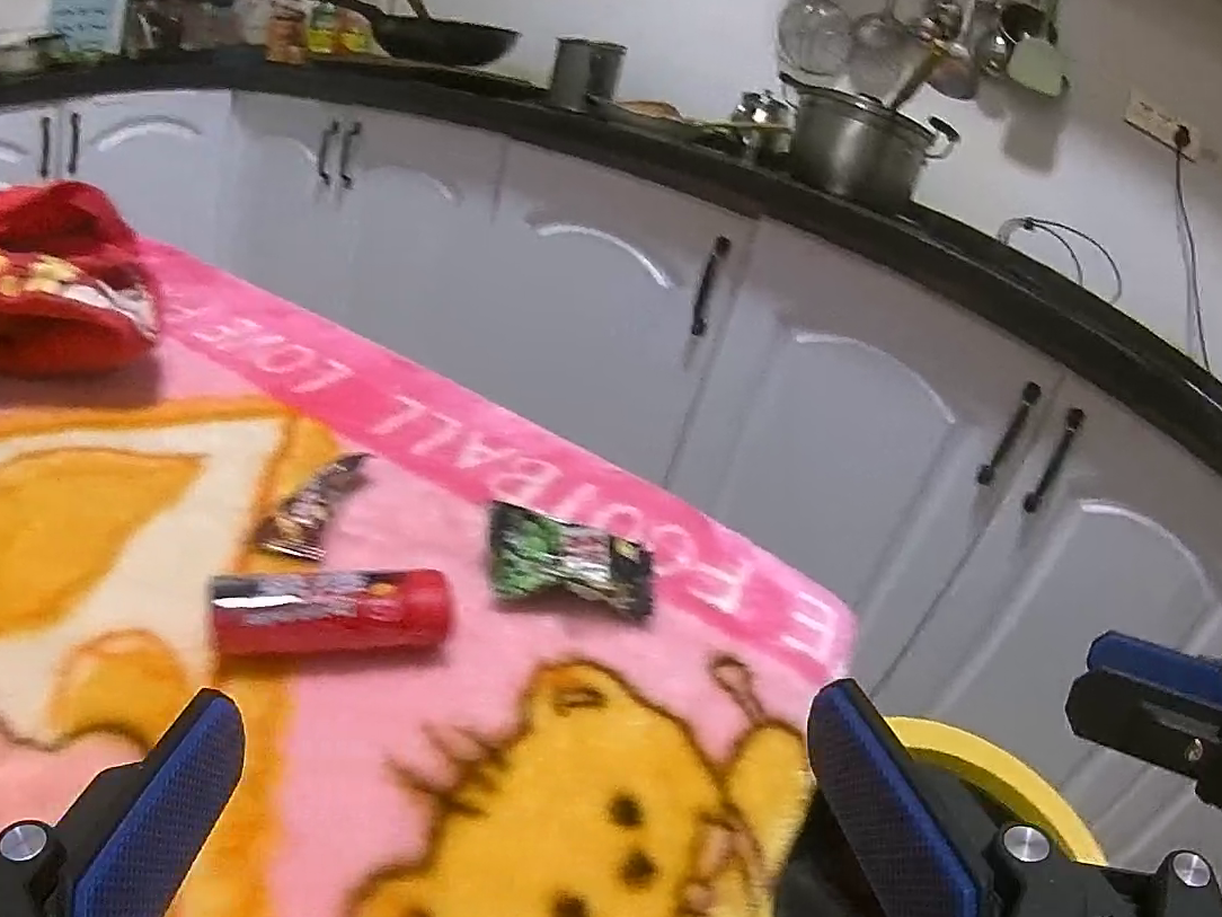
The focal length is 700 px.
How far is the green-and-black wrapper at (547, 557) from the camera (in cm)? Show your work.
Actual span ≈ 7.8 cm
Edge pixels: (487, 550), (654, 572)
Span in the image = √((654 − 487)² + (572 − 550)²) = 168 px
Depth = focal length × actual span / span in the image = 700 × 7.8 / 168 = 32.5 cm
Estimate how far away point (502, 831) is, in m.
0.208
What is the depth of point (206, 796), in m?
0.096
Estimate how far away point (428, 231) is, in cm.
105.1
